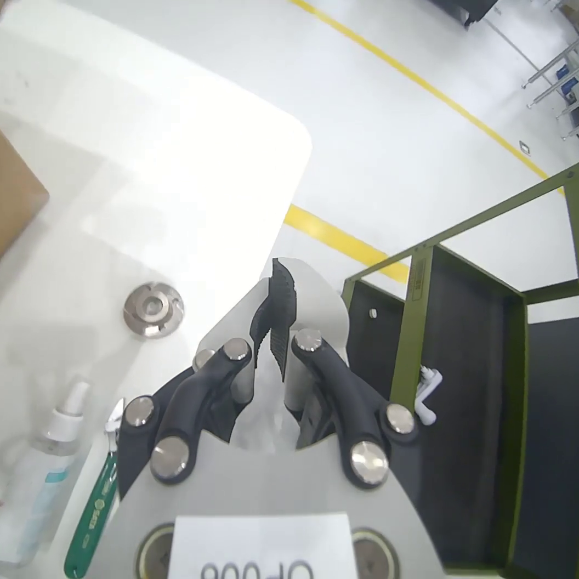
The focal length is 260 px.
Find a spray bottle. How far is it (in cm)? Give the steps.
Pixel: (39, 483)
Endpoints: (17, 463), (63, 482)
Size in pixels = sqrt((63 - 17)**2 + (482 - 463)**2) = 50 px
True size ~ 3.7 cm
Distance from the camera = focal length * true size / size in pixels = 260 * 3.7 / 50 = 19.2 cm
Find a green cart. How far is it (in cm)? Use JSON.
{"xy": [482, 384], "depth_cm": 60.7}
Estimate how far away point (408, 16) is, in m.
1.857
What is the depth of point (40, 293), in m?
0.246
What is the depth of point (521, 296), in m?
0.669
